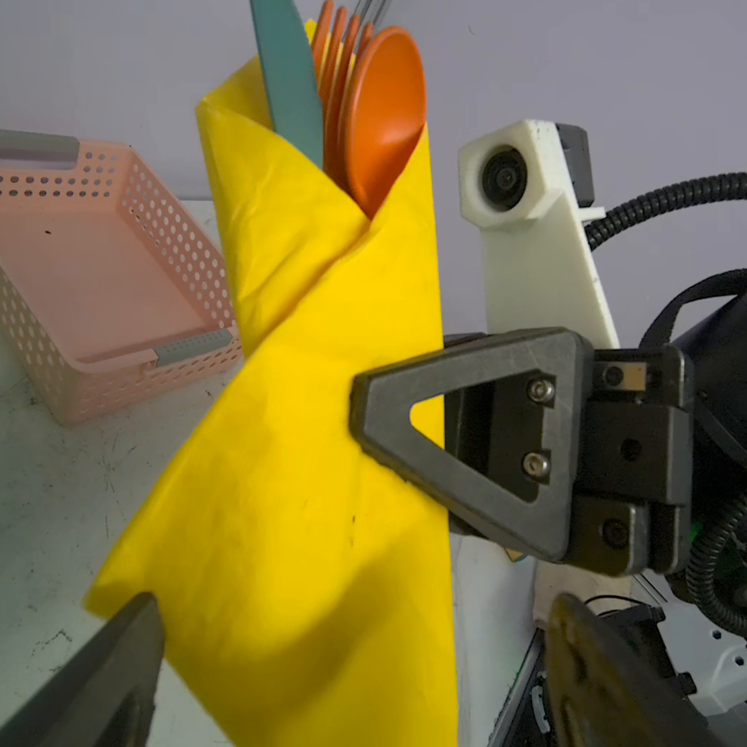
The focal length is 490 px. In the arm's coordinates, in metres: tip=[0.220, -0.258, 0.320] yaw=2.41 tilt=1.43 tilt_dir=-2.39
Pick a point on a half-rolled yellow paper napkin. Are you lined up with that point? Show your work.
Half-rolled yellow paper napkin: at (289, 551)
Spot straight below the gripper: (324, 657)
Gap right in the picture: about -0.014 m
Gap up in the picture: about 0.011 m
Picture right, in the arm's axes = (cos(yaw), sin(yaw)) = (cos(2.41), sin(2.41)) = (-0.744, 0.668)
Picture up, in the arm's axes = (-sin(yaw), cos(yaw)) = (-0.668, -0.744)
Move = gap right * picture right + gap up * picture up = -0.014 * (-0.744, 0.668) + 0.011 * (-0.668, -0.744) = (0.003, -0.018) m
Goal = tip + move = (0.220, -0.258) + (0.003, -0.018) = (0.223, -0.276) m
Distance to move = sqrt(0.003^2 + (-0.018)^2) = 0.018 m
Lined up (within 0.02 m)? 0.018 < 0.02, so yes
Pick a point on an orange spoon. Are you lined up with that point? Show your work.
Orange spoon: at (385, 99)
Spot straight below the gripper: (324, 657)
Gap right in the picture: about -0.026 m, after correcting for the viewing angle (in raw pixels, the point is right of the landing spot)
Gap up in the picture: about 0.099 m
Picture right, in the arm's axes = (cos(yaw), sin(yaw)) = (cos(2.41), sin(2.41)) = (-0.744, 0.668)
Picture up, in the arm's axes = (-sin(yaw), cos(yaw)) = (-0.668, -0.744)
Move = gap right * picture right + gap up * picture up = -0.026 * (-0.744, 0.668) + 0.099 * (-0.668, -0.744) = (-0.047, -0.091) m
Goal = tip + move = (0.220, -0.258) + (-0.047, -0.091) = (0.173, -0.349) m
Distance to move = sqrt((-0.047)^2 + (-0.091)^2) = 0.102 m
Lined up (within 0.02 m)? 0.102 >= 0.02, so no
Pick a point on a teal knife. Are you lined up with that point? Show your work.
Teal knife: at (284, 49)
Spot straight below the gripper: (324, 657)
Gap right in the picture: about -0.054 m
Gap up in the picture: about 0.089 m
Picture right, in the arm's axes = (cos(yaw), sin(yaw)) = (cos(2.41), sin(2.41)) = (-0.744, 0.668)
Picture up, in the arm's axes = (-sin(yaw), cos(yaw)) = (-0.668, -0.744)
Move = gap right * picture right + gap up * picture up = -0.054 * (-0.744, 0.668) + 0.089 * (-0.668, -0.744) = (-0.019, -0.102) m
Goal = tip + move = (0.220, -0.258) + (-0.019, -0.102) = (0.201, -0.360) m
Distance to move = sqrt((-0.019)^2 + (-0.102)^2) = 0.104 m
Lined up (within 0.02 m)? 0.104 >= 0.02, so no
